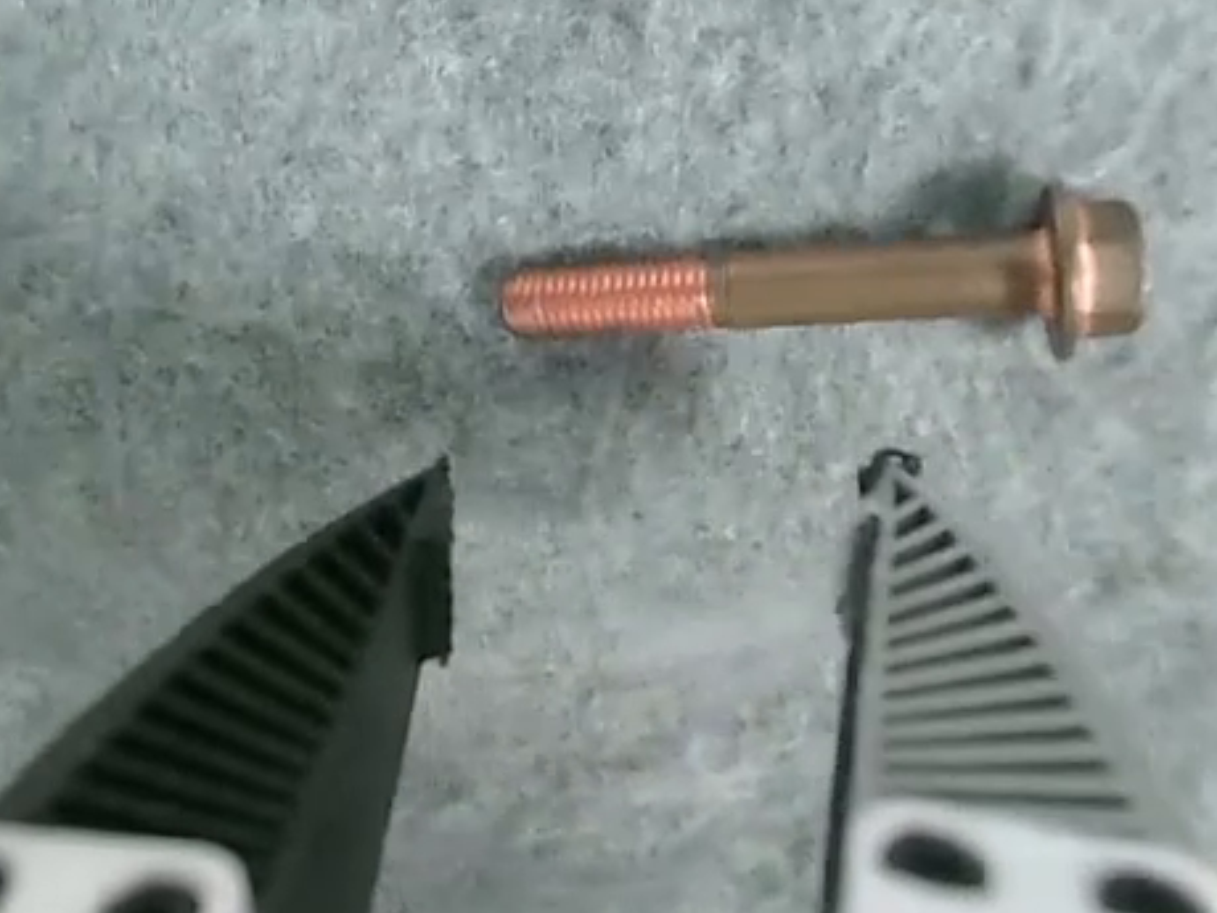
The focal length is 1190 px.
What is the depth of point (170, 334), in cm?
17.3
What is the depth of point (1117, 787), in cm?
8.0
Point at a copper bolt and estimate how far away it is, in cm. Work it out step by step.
Location: (808, 287)
Edges: (618, 256), (1144, 272)
Apparent size = √((1144 - 618)² + (272 - 256)²) = 526 px
Actual size ≈ 6.0 cm
Depth = focal length × actual size / apparent size = 1190 × 6.0 / 526 = 13.6 cm
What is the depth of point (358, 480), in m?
0.169
